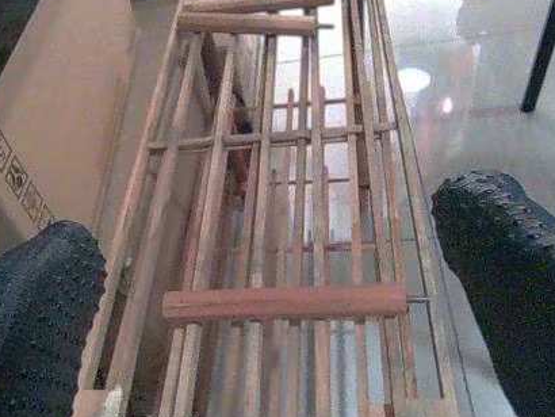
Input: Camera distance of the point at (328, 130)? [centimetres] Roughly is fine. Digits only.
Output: 50
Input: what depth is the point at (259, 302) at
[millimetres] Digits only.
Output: 376
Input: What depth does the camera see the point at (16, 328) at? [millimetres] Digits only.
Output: 67
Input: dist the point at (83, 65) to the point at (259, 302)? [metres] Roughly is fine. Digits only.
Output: 0.31
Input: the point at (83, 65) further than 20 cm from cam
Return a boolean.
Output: true
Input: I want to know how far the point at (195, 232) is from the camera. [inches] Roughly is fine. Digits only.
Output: 18
